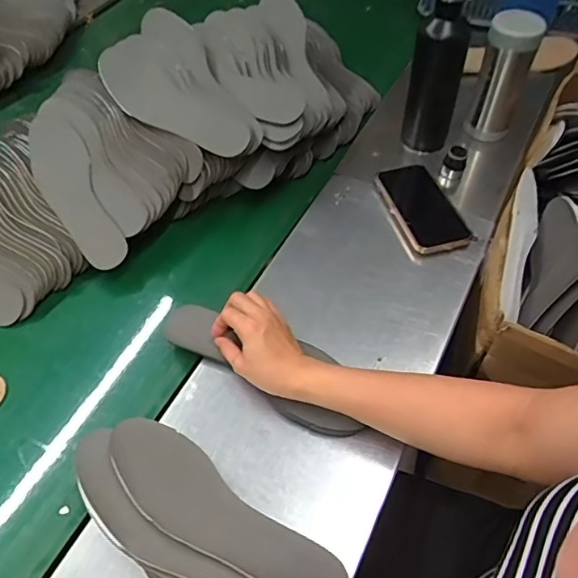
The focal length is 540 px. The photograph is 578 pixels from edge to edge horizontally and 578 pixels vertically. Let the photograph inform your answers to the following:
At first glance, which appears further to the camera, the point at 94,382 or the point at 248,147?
the point at 248,147

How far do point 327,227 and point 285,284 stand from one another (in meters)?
0.134

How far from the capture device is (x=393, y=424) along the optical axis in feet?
1.703

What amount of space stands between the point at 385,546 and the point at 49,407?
412mm

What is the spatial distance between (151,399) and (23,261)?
0.272 meters

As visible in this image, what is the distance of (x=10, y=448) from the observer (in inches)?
23.08

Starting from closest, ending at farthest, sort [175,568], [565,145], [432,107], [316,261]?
[175,568] < [316,261] < [565,145] < [432,107]

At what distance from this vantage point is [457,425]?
48.1cm

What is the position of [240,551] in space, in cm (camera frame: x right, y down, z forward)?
(-4.1, 22.3, 45.2)

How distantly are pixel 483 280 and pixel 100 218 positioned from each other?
0.511 meters

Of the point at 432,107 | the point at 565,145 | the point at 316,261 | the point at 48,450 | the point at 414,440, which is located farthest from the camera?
the point at 432,107

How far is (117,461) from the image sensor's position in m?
0.484

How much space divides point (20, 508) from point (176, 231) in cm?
40.7

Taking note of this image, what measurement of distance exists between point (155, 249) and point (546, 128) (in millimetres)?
621

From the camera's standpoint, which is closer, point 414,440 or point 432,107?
point 414,440

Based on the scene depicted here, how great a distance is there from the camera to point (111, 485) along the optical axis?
0.474 m

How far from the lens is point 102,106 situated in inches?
30.66

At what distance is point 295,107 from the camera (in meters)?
0.750

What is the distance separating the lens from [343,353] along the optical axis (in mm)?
628

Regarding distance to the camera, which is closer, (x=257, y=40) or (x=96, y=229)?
(x=96, y=229)

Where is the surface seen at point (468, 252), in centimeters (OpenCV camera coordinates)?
(23.7, -4.8, 71.4)

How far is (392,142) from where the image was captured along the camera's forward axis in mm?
876

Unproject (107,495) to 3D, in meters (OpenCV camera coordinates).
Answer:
(-0.160, 0.181, 0.471)
